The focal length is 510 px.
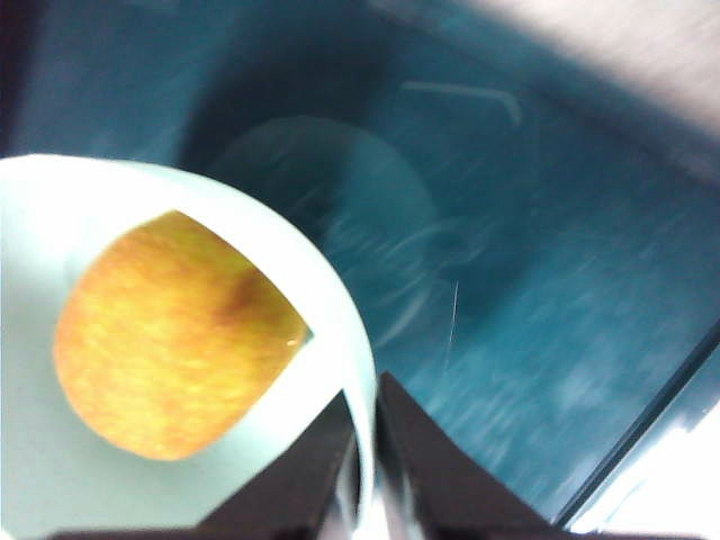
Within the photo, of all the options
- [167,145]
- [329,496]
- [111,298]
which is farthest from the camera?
[167,145]

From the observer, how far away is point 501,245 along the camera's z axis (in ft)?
0.542

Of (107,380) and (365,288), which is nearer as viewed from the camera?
(107,380)

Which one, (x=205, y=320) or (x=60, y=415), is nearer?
(x=205, y=320)

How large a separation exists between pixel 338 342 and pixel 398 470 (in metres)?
0.024

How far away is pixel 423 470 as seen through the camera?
7.9cm

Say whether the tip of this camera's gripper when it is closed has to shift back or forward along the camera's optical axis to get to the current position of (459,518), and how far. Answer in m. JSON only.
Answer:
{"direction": "back", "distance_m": 0.056}

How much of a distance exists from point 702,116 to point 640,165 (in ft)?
0.066

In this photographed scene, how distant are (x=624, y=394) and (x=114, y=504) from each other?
16.2 centimetres

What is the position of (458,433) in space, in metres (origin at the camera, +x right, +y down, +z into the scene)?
(0.033, 0.061, 0.188)

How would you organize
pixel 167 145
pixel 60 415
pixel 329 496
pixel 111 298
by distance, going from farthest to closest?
pixel 167 145
pixel 60 415
pixel 111 298
pixel 329 496

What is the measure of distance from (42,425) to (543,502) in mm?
168

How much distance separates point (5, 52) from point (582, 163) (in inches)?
7.73

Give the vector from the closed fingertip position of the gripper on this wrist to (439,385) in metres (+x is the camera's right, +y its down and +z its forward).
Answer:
(0.024, 0.013, 0.060)

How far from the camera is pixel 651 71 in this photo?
0.145 meters

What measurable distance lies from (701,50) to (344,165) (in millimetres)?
108

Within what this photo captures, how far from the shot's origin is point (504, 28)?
0.480ft

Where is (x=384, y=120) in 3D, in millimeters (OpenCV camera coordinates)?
(5, -47, 160)

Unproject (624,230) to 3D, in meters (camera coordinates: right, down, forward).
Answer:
(0.079, -0.012, 0.157)

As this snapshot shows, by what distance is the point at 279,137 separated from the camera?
16.7 cm

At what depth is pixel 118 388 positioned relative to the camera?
0.118 m

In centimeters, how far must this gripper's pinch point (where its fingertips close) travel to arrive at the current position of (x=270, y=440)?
5.1

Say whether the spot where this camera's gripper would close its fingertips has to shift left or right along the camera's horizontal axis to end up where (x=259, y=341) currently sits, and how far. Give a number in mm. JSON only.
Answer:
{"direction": "left", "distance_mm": 28}

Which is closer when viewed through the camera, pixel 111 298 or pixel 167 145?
pixel 111 298

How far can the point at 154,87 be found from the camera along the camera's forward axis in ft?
0.556

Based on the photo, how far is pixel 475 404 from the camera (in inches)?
7.21

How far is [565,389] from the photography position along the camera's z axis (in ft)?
0.576
